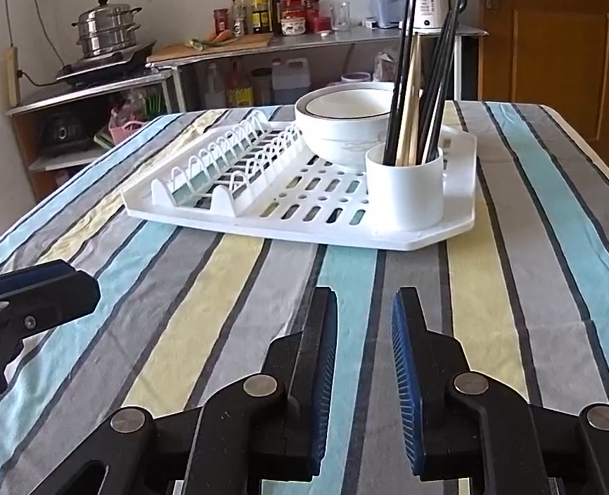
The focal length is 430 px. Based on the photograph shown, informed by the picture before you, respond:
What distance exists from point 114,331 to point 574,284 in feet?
1.185

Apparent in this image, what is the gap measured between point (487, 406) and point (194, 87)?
170.9 cm

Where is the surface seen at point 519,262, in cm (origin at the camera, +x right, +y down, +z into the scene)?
(17.5, 1.6, 32.6)

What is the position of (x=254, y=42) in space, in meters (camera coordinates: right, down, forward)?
(-0.185, -0.691, 1.361)

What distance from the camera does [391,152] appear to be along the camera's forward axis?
37.0 cm

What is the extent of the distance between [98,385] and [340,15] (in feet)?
5.485

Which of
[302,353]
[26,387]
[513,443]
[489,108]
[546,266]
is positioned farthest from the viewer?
[489,108]

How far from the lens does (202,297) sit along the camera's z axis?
0.342 metres

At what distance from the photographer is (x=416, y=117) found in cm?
36.4

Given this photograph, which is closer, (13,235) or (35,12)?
(13,235)

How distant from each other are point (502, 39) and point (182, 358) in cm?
162.6

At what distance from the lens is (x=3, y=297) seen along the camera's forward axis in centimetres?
13.6

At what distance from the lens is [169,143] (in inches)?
26.51

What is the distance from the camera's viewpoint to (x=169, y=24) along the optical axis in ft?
5.445

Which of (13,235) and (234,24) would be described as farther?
(234,24)

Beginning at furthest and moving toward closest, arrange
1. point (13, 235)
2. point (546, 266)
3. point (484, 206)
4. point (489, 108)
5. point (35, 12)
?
1. point (35, 12)
2. point (489, 108)
3. point (13, 235)
4. point (484, 206)
5. point (546, 266)

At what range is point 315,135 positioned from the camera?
45.3 cm

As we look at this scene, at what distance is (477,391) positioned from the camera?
7.7 cm

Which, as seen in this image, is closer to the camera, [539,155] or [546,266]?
[546,266]

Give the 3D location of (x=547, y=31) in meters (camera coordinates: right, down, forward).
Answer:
(0.951, -0.844, 1.362)

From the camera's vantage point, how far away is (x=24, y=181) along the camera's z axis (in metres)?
1.515

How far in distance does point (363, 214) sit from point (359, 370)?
0.180 metres

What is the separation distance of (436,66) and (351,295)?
0.227 metres
